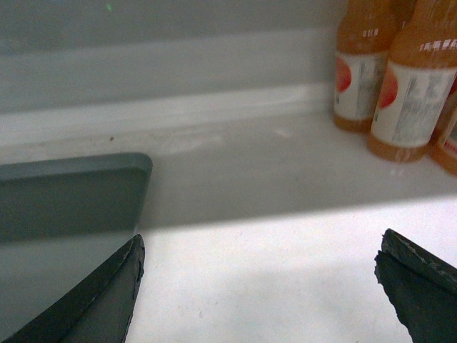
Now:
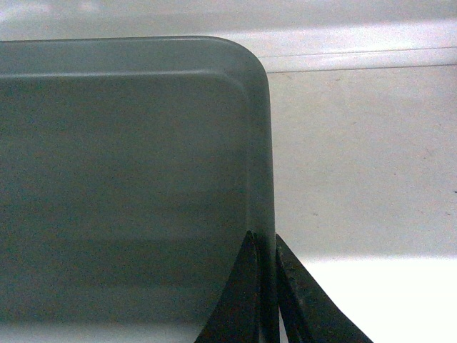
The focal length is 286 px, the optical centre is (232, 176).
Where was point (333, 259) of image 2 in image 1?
[215, 228]
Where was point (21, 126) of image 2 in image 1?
out of view
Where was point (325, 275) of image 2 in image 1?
[207, 239]
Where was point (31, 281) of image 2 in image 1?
out of view
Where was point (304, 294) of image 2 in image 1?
on the gripper
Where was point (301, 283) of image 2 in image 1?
on the gripper
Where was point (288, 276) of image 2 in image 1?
on the gripper
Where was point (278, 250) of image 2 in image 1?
on the gripper
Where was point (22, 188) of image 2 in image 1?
out of view
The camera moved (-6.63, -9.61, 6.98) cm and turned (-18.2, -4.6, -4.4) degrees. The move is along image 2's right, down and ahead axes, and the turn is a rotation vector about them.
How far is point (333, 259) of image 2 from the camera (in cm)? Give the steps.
In image 1: (215, 228)
Lens distortion: small
Without the rotation = (215, 228) rotated by (18.2, 4.6, 4.4) degrees = (238, 136)
Parallax in y = 136 - 259 = -123 px
Pixels from centre = 136 - 176 = -40 px
Depth = (focal length × move down - pixels from centre × move ahead) / parallax = (286 × (-9.61) - (-40) × 6.98) / (-123) = (-2748.46 - (-279.2)) / (-123) = -2469.26 / (-123) = 20.1 cm
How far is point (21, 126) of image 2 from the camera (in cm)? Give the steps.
In image 1: out of view, so can't triangulate
Estimated depth ≈ 13.8 cm
